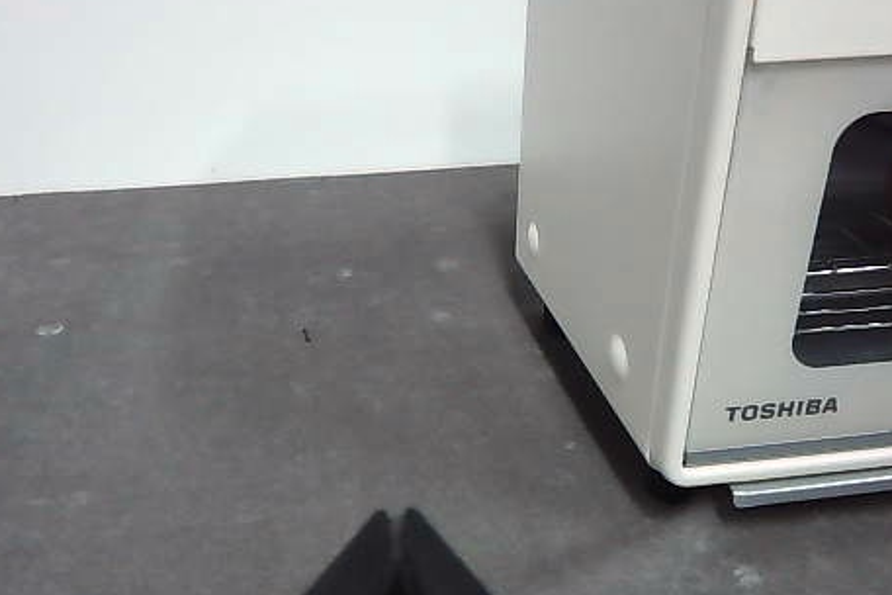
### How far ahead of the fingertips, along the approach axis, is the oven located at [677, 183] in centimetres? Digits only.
17.6

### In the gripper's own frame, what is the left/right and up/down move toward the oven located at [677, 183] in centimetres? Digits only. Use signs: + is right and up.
[8.8, 1.3]

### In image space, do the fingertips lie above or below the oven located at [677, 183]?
below

